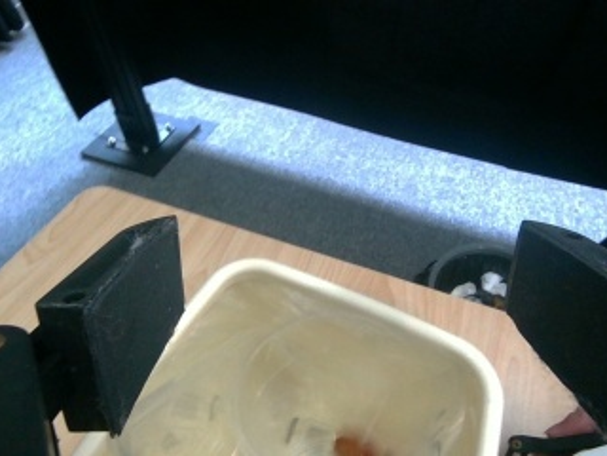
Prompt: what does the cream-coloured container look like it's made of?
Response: It looks like it's made of plastic.

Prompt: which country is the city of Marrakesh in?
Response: Morocco

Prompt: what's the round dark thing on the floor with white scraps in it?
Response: a waste bin

Prompt: How far apart, point to point, are the spot at (183,403) and the white tub near (437,333) (millimetres)?
Response: Approximately 143 millimetres

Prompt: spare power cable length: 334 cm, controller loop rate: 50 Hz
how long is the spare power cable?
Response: The spare power cable is 334 cm long.

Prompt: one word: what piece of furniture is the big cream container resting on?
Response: Table

